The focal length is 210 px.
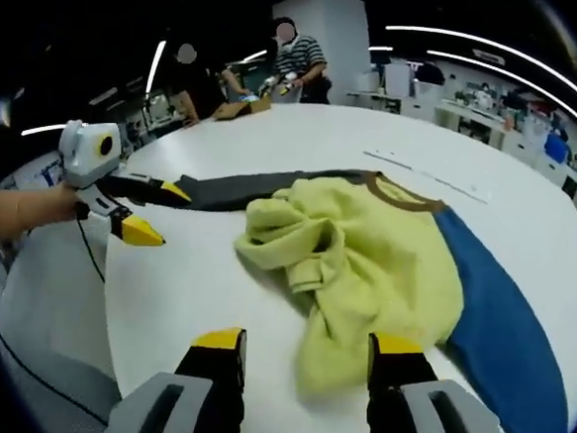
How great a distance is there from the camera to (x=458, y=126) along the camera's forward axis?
303.6 centimetres

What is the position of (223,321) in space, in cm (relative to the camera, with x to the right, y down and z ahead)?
(-6.2, 9.5, 17.0)

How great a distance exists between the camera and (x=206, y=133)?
3.076 feet

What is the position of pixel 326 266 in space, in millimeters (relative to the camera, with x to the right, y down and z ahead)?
(29, 39, 159)

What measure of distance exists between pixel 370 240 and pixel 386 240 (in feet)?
0.051

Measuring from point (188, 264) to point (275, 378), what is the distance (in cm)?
17.2

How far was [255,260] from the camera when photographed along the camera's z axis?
20.1 cm

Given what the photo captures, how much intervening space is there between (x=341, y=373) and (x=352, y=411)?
0.121 ft

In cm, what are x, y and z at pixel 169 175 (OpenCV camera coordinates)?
(-33.8, -12.1, 52.3)

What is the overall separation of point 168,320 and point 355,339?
18.1 cm

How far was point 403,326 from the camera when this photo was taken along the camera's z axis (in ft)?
0.432

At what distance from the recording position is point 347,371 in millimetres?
105

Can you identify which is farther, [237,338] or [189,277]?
[189,277]

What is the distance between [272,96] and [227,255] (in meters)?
1.616

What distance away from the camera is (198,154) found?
634 millimetres

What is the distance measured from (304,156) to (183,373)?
0.453 m

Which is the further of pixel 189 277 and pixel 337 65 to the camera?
pixel 337 65

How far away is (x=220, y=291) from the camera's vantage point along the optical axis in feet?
0.649

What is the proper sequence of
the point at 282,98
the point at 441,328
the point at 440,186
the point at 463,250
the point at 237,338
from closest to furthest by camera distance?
the point at 237,338
the point at 441,328
the point at 463,250
the point at 440,186
the point at 282,98

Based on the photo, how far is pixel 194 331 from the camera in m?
0.163

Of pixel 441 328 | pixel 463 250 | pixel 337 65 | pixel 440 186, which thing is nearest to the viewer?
pixel 441 328

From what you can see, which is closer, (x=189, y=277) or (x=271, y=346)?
(x=271, y=346)

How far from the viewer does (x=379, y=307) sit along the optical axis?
0.142m
